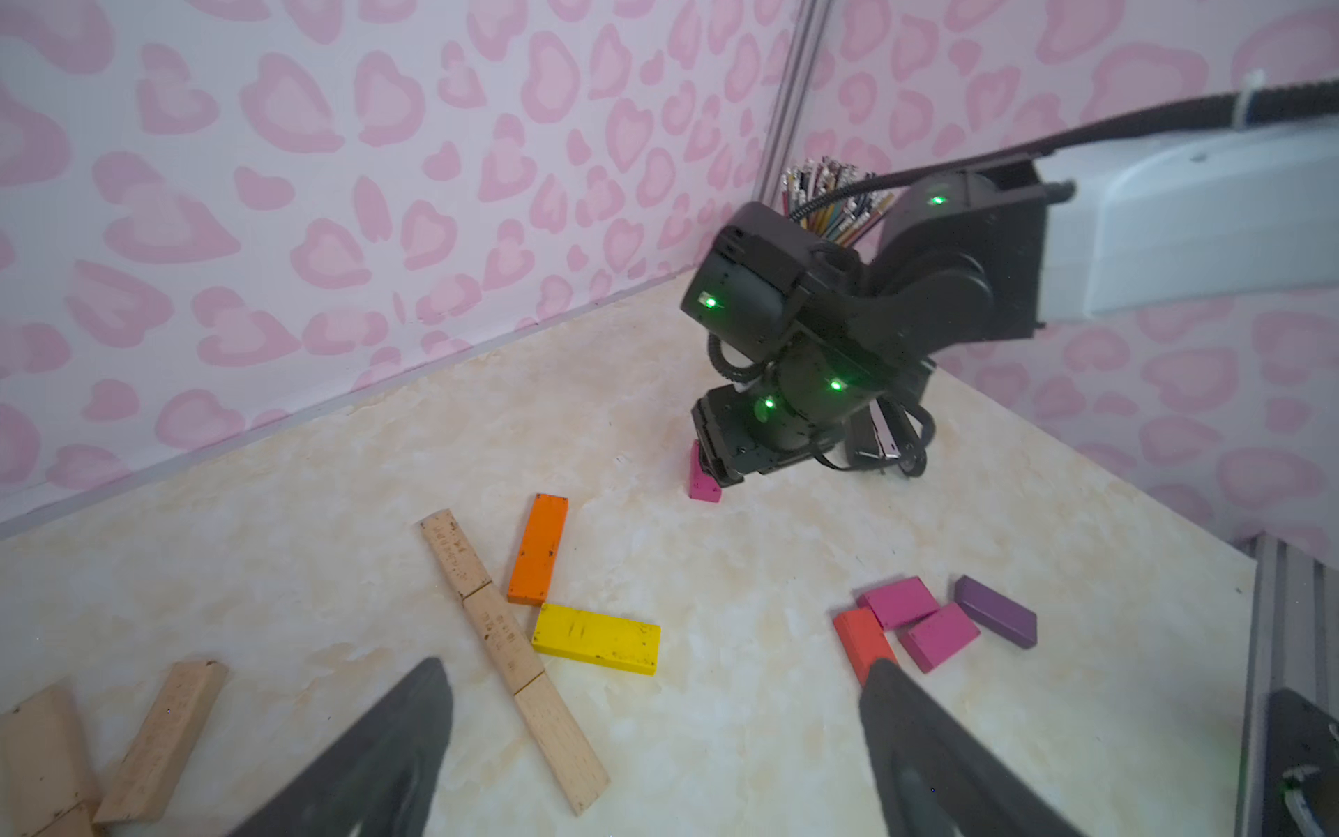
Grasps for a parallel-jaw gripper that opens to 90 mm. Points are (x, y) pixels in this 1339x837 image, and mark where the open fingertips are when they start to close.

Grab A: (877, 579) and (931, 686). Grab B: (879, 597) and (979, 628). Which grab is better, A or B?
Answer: A

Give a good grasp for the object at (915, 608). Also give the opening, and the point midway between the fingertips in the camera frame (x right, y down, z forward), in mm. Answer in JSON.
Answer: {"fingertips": [[926, 677], [941, 581]], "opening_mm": 90, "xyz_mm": [233, 164, 390]}

